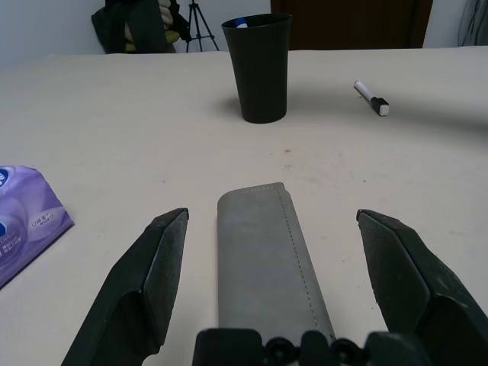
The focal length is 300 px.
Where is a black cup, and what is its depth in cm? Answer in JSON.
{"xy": [258, 46], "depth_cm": 32.0}
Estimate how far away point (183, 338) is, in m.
0.174
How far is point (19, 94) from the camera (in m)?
0.649
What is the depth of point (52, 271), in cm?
22.8
